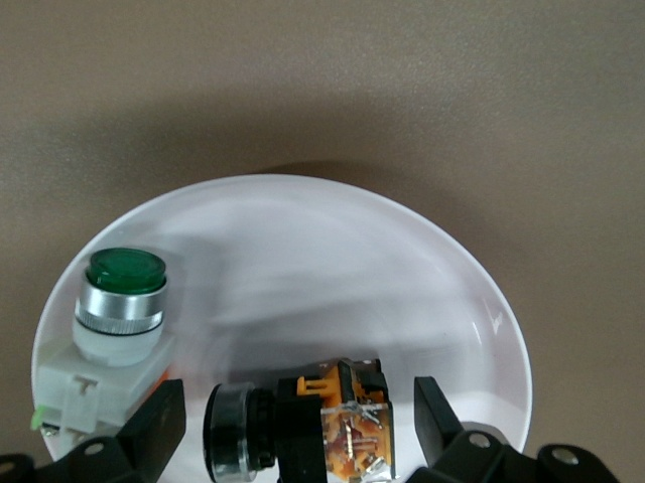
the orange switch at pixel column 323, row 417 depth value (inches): 5.5
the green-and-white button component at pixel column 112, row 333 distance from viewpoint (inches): 5.0
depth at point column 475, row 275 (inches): 5.5
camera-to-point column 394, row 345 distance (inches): 6.2
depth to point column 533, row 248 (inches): 5.7
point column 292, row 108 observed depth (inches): 5.2
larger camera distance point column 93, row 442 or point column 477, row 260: point column 477, row 260
